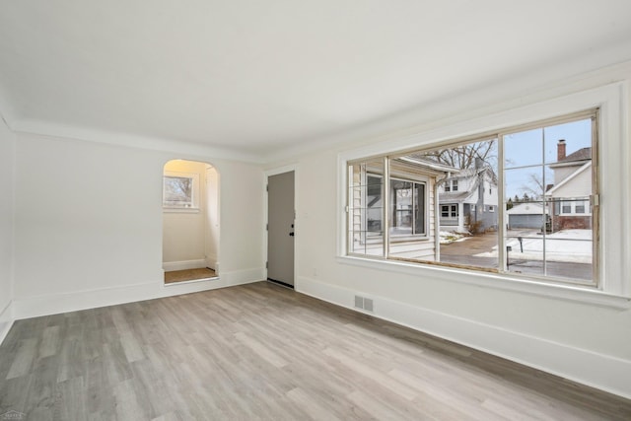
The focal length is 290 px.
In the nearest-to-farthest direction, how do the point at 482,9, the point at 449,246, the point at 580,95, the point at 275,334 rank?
the point at 482,9, the point at 580,95, the point at 275,334, the point at 449,246

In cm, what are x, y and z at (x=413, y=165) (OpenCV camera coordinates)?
(150, -69, 439)

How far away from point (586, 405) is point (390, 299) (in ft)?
5.87

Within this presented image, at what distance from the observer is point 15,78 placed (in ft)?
8.10

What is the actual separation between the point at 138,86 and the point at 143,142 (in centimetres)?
192

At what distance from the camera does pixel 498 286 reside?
8.42 ft

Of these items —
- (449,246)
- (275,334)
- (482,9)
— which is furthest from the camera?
(449,246)

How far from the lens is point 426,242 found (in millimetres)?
4656

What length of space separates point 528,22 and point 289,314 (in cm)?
353

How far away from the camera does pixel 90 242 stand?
3910 millimetres

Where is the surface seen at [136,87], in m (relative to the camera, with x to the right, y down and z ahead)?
(-1.63, -1.12, 2.62)

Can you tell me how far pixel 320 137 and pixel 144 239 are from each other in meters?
3.05

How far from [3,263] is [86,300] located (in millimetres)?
1030

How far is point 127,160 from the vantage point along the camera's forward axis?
4.20 meters

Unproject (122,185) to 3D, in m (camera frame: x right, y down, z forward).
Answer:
(-2.80, -0.36, 4.16)

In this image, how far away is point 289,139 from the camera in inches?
173

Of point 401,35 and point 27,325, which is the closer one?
point 401,35

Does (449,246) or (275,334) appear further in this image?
(449,246)

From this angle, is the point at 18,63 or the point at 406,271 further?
the point at 406,271

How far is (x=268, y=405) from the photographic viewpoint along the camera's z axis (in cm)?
192

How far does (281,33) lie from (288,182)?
335cm

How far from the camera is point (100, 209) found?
3990 millimetres

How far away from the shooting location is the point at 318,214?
4465 mm
